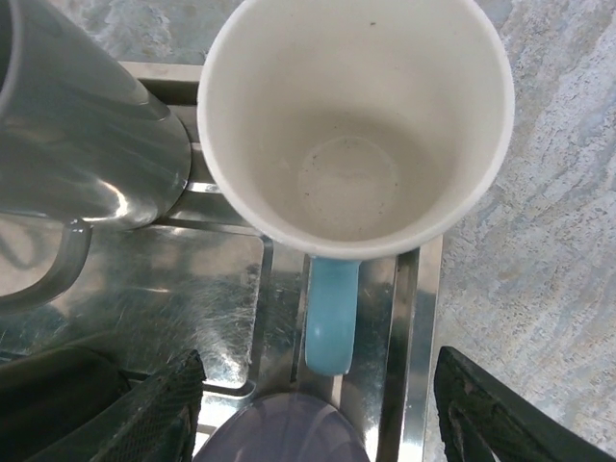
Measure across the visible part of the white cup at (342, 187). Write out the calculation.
Real size ≈ 6.7 cm
Opposite edges: (219, 187), (488, 187)
Size in pixels = 488 − 219 = 269 px
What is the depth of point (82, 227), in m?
0.171
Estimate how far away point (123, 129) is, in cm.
14.5
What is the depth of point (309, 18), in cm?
11.7
